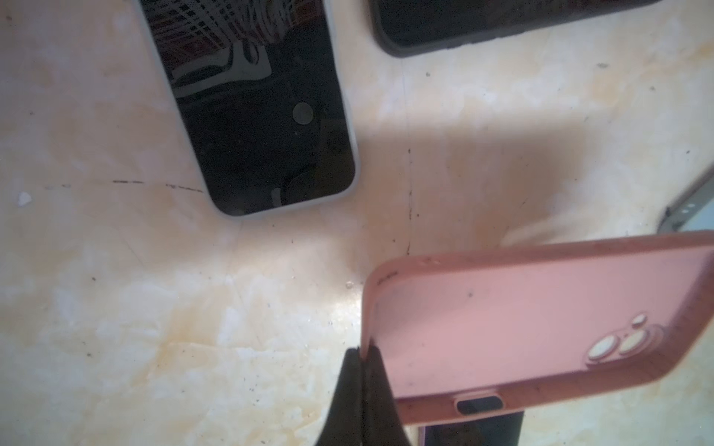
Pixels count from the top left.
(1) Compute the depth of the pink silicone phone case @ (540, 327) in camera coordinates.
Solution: 10.4 centimetres.
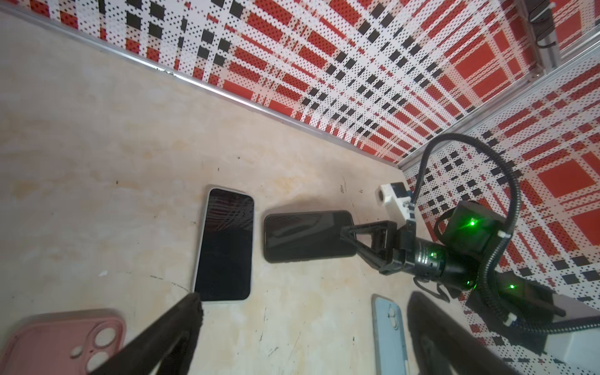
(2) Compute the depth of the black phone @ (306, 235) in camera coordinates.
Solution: 38.1 centimetres.
